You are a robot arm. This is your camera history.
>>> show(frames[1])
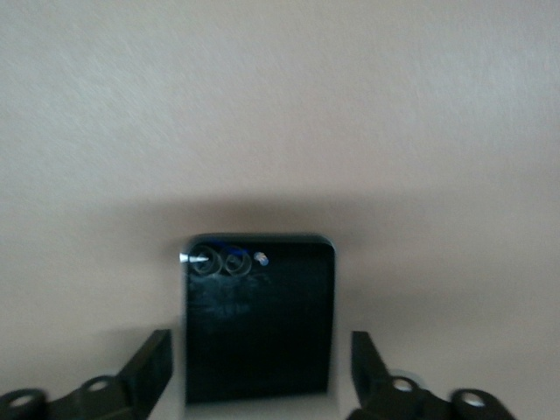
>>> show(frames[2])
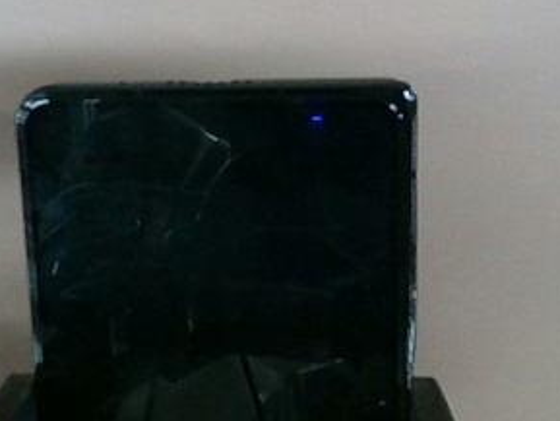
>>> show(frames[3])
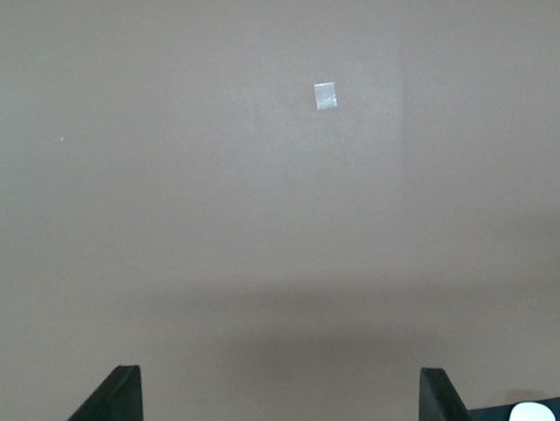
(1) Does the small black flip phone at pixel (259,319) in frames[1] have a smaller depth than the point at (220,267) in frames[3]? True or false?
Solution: True.
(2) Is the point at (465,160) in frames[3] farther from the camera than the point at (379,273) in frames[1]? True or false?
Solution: True.
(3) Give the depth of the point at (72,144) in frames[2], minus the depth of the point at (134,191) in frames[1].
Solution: -25 mm.
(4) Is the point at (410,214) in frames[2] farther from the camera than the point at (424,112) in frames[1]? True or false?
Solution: False.
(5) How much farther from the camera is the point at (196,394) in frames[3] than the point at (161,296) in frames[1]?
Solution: 433 mm.
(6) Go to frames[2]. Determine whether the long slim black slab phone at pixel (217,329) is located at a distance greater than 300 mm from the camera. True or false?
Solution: False.
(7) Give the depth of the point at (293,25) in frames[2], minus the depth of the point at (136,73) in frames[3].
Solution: -374 mm.
